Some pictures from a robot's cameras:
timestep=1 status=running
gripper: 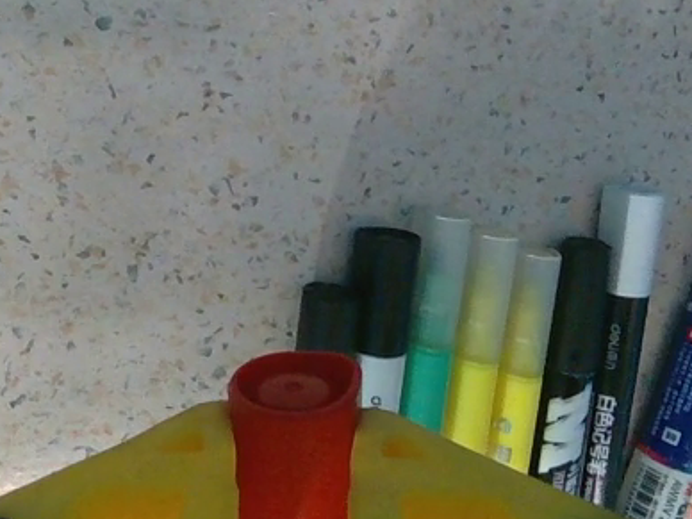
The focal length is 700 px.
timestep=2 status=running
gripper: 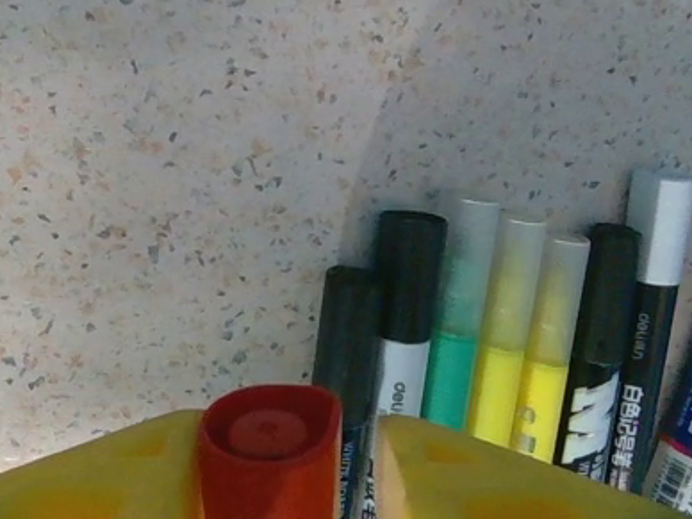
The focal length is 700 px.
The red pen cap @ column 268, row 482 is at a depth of 81 millimeters.
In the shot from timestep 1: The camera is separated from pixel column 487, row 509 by 73 millimeters.
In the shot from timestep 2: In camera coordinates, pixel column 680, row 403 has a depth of 236 millimeters.
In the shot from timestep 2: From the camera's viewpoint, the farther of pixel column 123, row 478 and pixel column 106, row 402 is pixel column 106, row 402.
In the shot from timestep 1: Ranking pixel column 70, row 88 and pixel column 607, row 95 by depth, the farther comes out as pixel column 607, row 95.
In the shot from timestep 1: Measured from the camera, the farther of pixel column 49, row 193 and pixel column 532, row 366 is pixel column 532, row 366.
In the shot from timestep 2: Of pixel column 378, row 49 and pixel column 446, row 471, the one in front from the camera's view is pixel column 446, row 471.
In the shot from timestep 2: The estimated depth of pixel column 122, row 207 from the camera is 152 millimeters.
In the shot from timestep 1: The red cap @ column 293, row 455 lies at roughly 83 millimeters from the camera.
